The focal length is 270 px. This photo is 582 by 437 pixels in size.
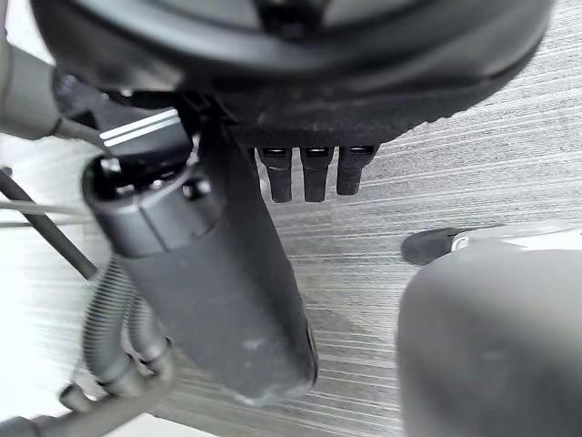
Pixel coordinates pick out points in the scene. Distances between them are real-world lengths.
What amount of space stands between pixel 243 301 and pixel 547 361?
0.147 metres

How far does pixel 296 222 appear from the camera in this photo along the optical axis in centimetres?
68.7

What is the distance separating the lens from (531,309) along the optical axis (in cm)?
14.5

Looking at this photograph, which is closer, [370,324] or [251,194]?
[251,194]

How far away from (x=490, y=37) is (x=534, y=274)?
0.175 m

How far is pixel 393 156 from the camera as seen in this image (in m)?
0.605

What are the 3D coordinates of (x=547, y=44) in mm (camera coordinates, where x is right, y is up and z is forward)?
(475, 334, 507)

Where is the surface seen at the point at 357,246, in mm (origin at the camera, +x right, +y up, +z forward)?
(141, -55, 624)

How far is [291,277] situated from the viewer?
78mm

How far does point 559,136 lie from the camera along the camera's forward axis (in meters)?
0.495

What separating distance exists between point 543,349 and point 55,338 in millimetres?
1368

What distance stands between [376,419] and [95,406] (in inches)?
20.61

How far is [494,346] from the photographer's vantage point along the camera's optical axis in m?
0.141

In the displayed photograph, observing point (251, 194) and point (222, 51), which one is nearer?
point (222, 51)

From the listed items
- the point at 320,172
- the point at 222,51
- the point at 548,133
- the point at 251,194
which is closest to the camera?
the point at 222,51

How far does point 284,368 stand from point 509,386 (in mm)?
117

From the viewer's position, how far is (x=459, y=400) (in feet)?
0.446

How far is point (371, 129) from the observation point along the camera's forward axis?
7.2 centimetres

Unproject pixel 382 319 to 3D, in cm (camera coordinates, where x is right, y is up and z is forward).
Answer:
(18.7, -21.0, 59.8)

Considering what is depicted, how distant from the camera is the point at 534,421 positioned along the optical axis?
0.365 feet

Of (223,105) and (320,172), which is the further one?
(320,172)

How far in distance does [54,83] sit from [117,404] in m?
0.469

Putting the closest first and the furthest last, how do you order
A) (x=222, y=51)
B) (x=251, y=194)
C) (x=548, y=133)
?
(x=222, y=51) < (x=251, y=194) < (x=548, y=133)
